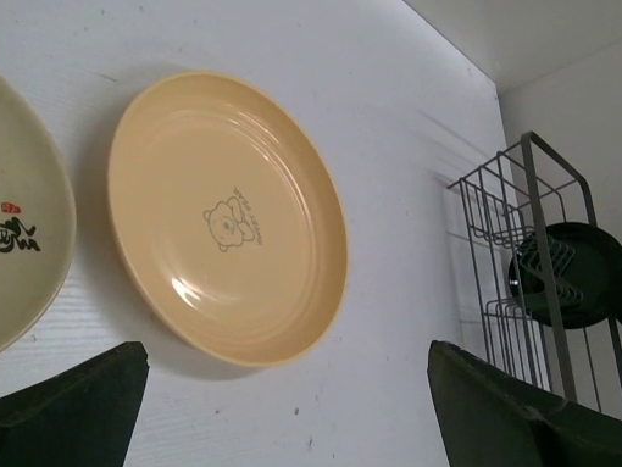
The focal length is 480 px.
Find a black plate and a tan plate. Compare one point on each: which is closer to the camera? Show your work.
Black plate: at (598, 271), depth ≈ 63.1 cm
Tan plate: at (227, 212), depth ≈ 33.0 cm
Comparison: 33.0 < 63.1
Answer: tan plate
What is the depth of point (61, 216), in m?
0.22
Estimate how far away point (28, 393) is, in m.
0.10
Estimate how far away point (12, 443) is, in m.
0.08
